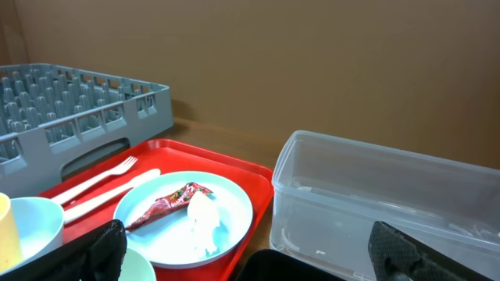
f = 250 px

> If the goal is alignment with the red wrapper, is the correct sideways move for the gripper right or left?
left
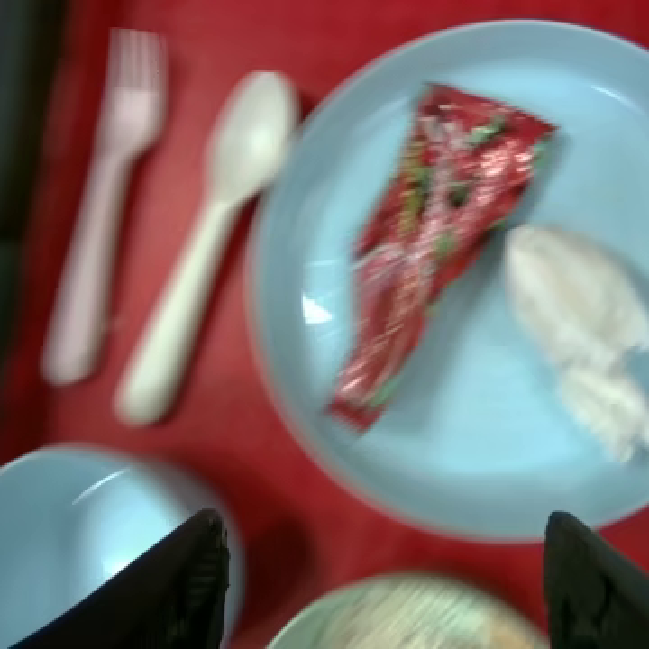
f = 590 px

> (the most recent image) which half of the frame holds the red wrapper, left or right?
right
